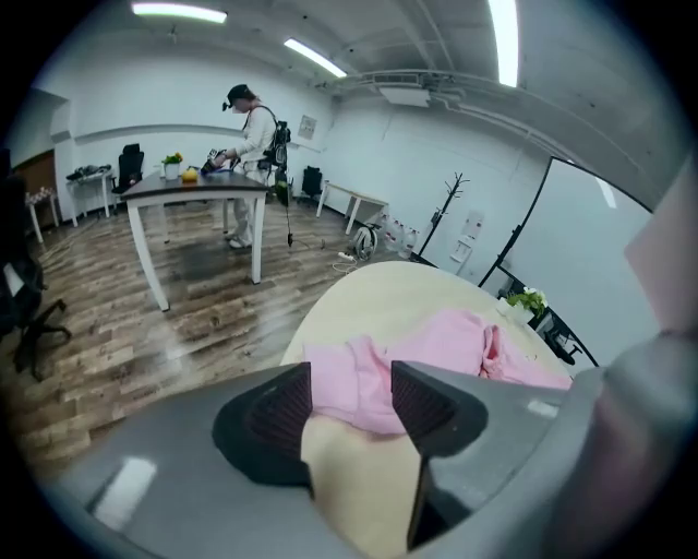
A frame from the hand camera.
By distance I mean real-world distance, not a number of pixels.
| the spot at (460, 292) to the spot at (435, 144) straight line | 331 centimeters. |
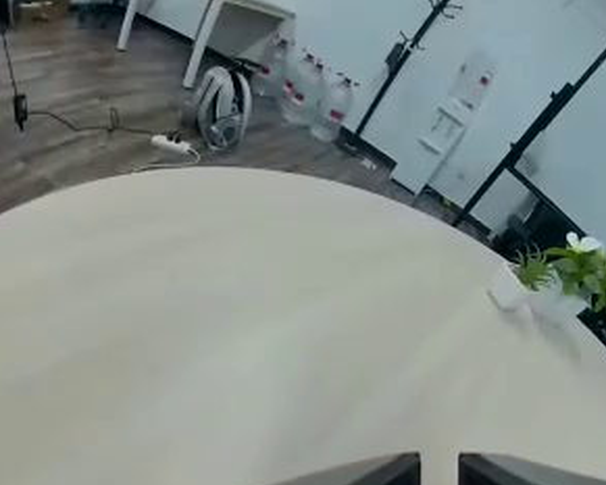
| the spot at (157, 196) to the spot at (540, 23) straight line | 289 centimeters. |
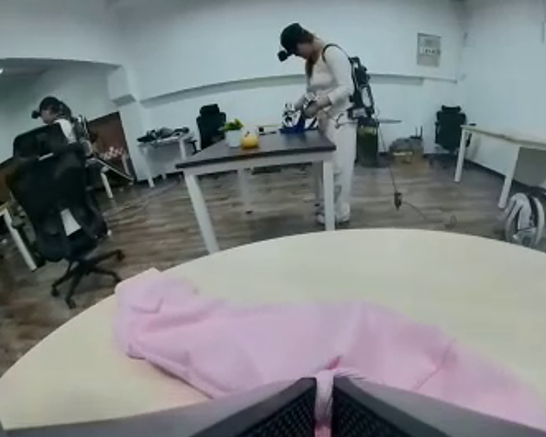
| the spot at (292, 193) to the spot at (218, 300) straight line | 270 centimeters. |
